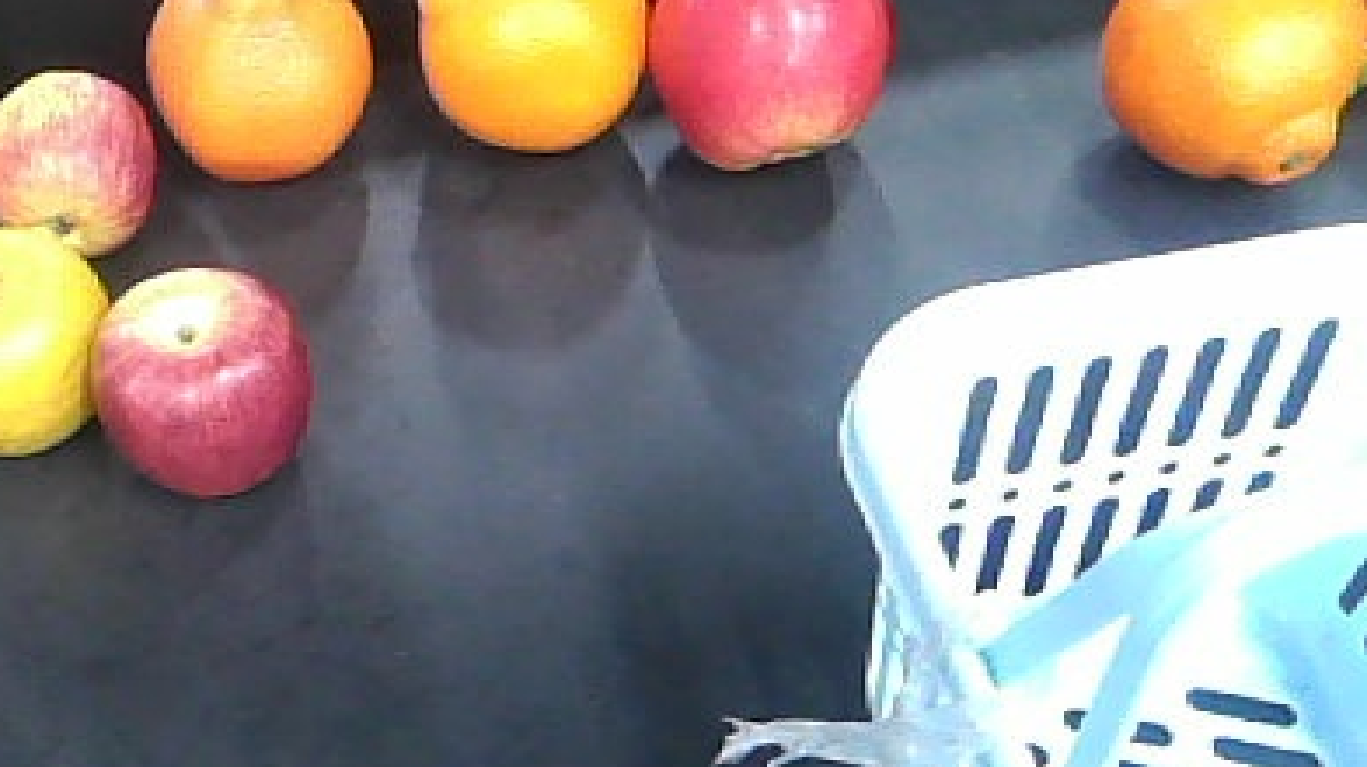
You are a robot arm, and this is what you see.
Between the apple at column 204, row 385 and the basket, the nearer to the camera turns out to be the basket.
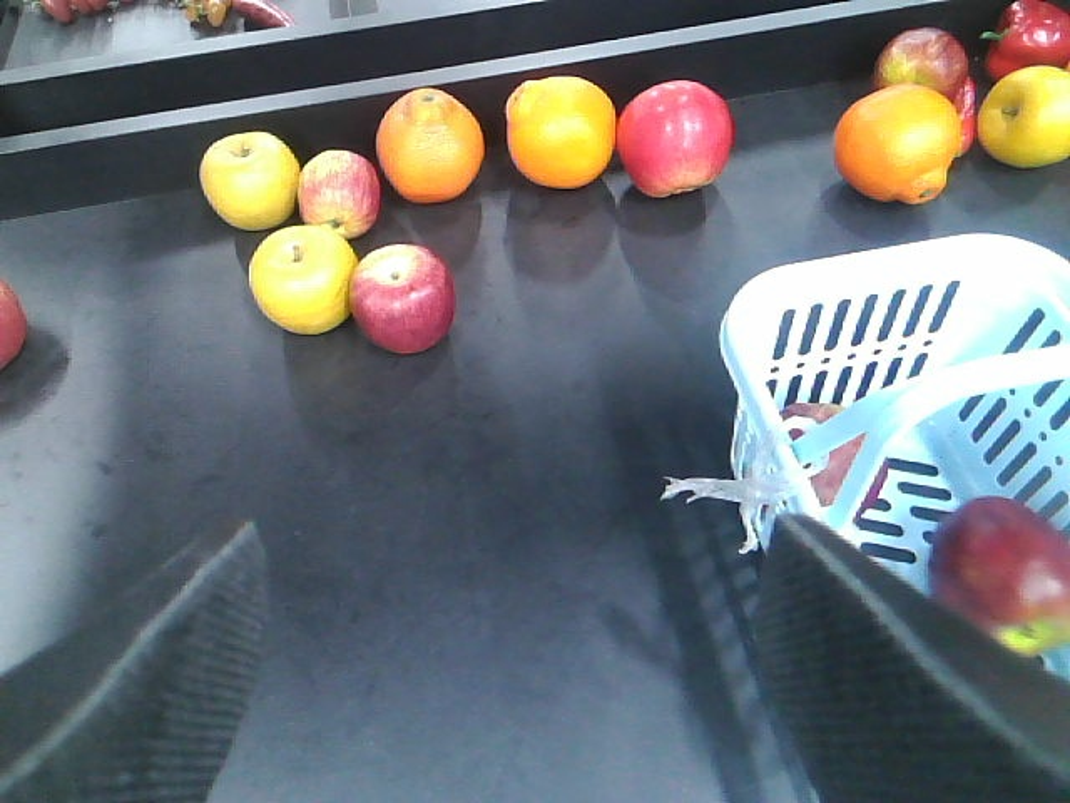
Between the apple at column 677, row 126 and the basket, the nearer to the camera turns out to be the basket.
